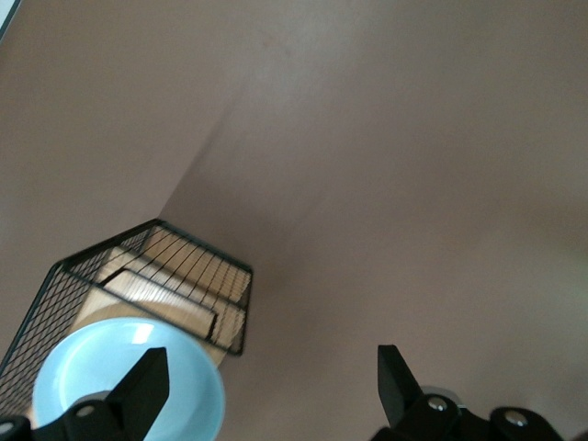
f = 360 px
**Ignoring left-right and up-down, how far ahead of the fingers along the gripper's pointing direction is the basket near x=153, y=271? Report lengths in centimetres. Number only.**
20.7

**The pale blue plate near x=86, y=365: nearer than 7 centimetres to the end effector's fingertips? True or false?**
false

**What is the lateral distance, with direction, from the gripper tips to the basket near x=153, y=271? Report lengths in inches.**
left by 5.4

